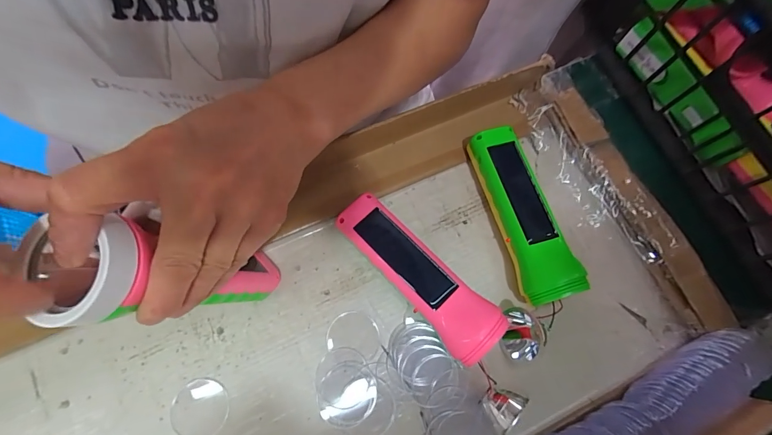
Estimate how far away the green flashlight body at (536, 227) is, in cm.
32.0
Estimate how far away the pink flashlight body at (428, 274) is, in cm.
30.0
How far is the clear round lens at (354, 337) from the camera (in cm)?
30.6
